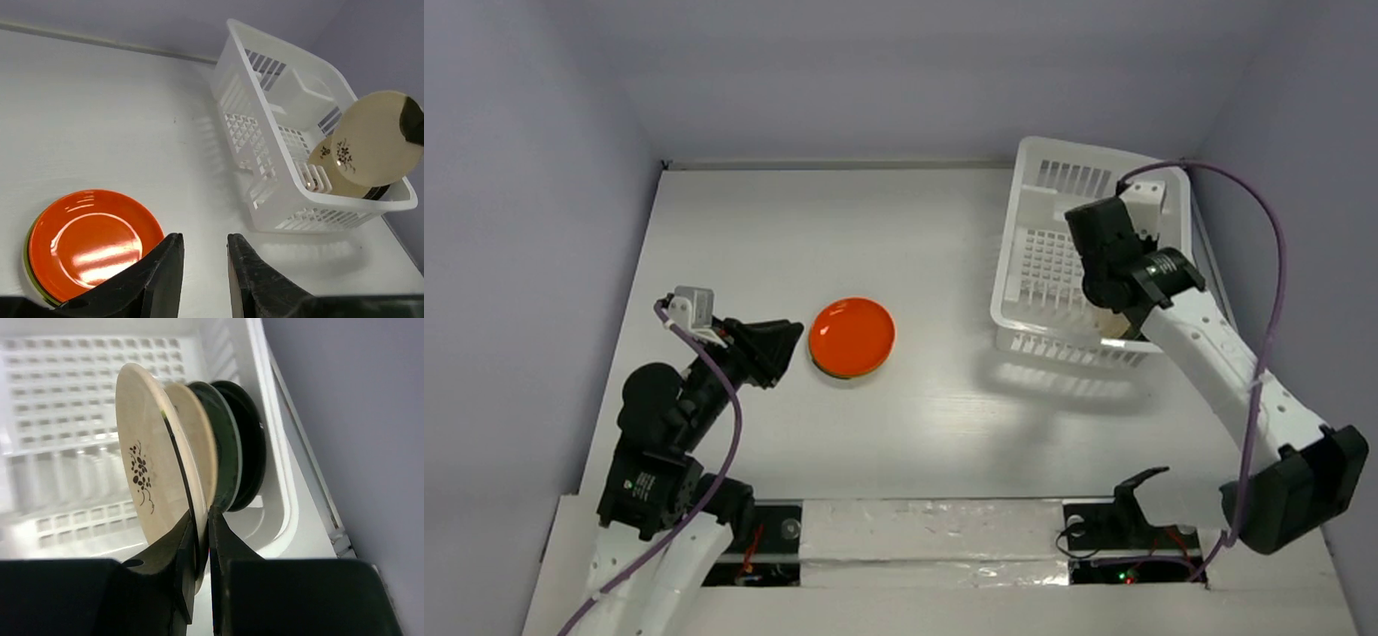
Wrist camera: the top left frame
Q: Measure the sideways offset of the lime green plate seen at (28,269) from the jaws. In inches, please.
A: Close to 7.4 inches to the left.
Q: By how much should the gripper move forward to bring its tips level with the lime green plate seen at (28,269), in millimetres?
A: Something like 84 millimetres.
